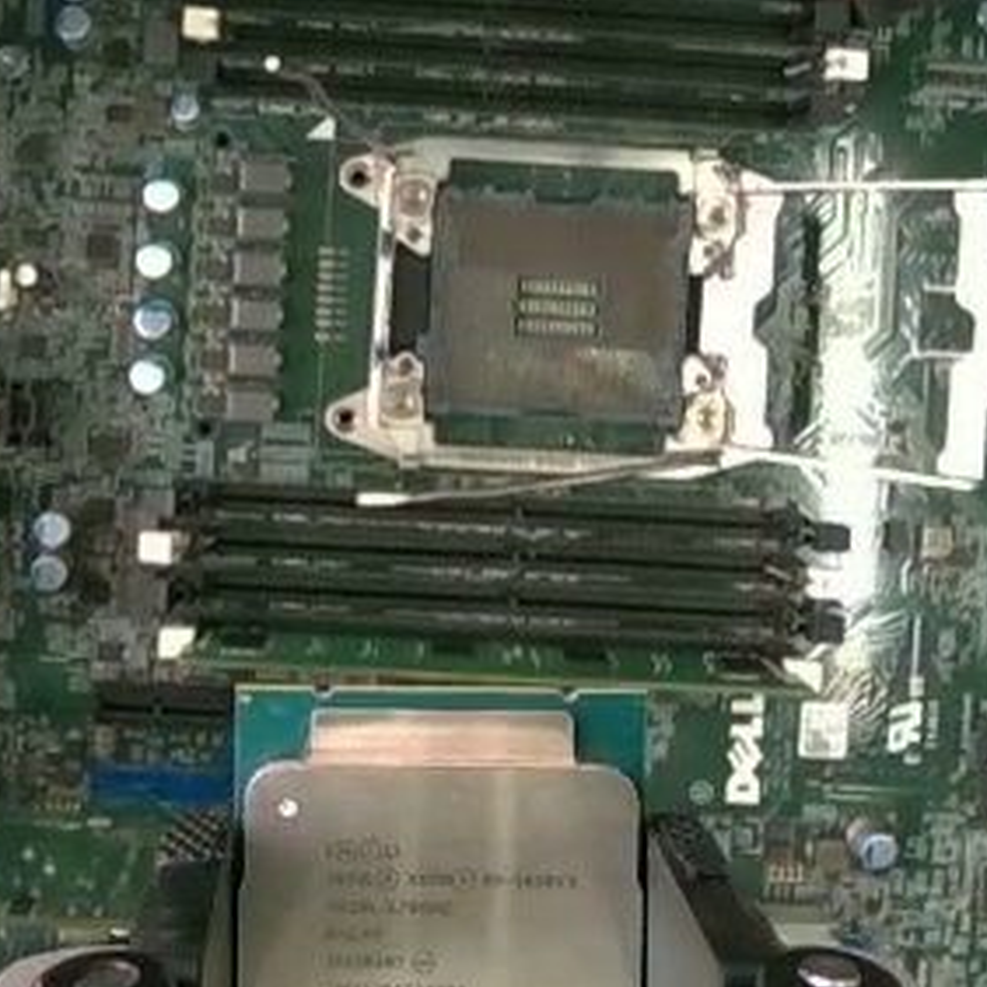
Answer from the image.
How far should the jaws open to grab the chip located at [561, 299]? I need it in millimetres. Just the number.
59
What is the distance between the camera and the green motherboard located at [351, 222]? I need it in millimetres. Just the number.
319
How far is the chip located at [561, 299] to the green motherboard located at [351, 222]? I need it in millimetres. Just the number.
51
